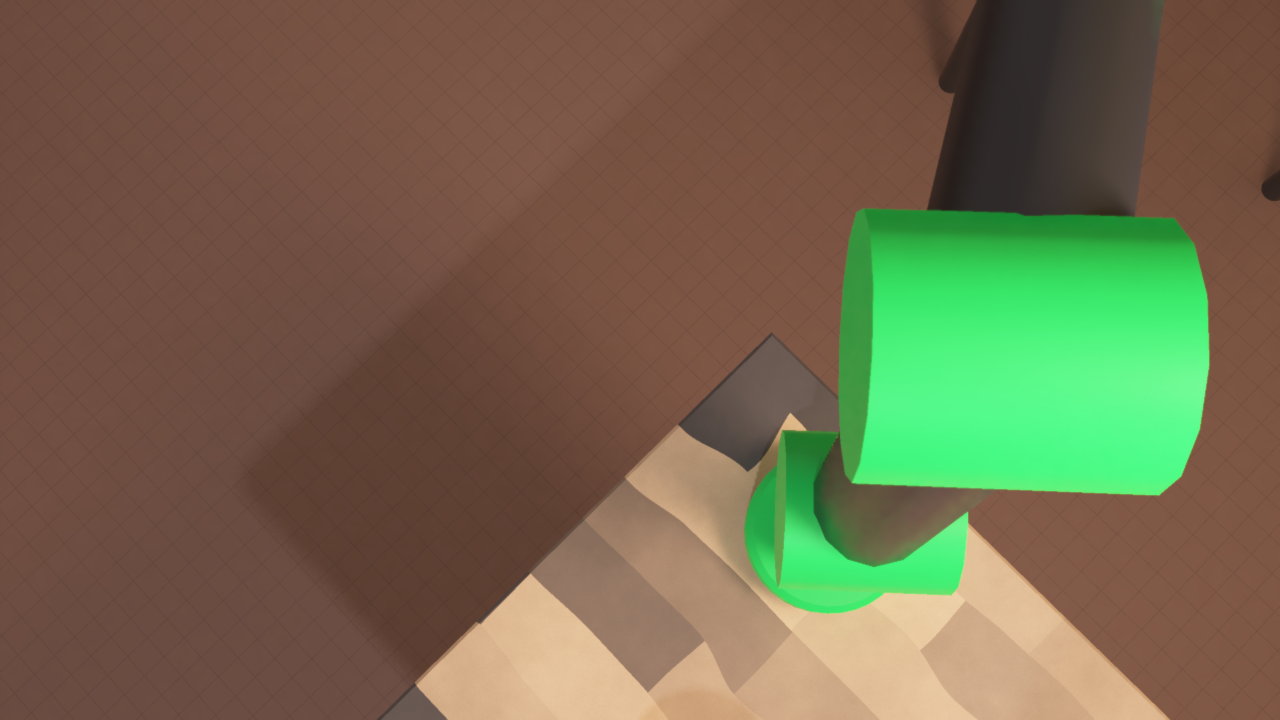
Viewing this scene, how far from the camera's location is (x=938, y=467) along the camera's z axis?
0.314 m

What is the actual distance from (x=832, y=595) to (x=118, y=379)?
104.8 cm

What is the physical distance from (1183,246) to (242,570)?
4.279ft

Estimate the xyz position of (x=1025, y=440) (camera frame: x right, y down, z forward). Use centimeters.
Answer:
(8.9, 1.9, 30.6)

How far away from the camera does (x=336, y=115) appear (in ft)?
5.076

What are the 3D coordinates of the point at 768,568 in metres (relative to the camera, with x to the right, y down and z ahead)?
(0.070, 0.114, 0.725)

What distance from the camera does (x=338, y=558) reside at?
1.455m

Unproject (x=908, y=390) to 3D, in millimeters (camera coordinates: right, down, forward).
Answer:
(61, 7, 302)

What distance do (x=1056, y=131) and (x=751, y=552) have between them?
1.407 ft

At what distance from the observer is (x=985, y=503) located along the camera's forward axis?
1.442 m

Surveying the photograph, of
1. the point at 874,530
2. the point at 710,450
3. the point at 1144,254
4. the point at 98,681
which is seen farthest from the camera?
the point at 98,681

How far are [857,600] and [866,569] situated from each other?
0.172 metres

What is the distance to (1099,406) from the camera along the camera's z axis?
0.986 feet

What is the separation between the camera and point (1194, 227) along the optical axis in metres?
1.489

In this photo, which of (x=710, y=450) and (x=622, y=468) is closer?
(x=710, y=450)

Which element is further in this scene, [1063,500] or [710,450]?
[1063,500]

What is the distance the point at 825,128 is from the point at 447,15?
0.464 meters

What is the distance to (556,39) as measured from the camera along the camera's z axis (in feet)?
5.101

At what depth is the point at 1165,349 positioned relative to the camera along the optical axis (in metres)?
0.297

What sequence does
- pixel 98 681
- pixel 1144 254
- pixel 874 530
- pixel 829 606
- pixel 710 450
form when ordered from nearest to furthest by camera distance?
pixel 1144 254 < pixel 874 530 < pixel 829 606 < pixel 710 450 < pixel 98 681

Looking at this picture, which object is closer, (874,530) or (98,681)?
(874,530)

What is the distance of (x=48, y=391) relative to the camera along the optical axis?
149.9 cm

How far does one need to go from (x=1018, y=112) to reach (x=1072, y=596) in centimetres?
118.3
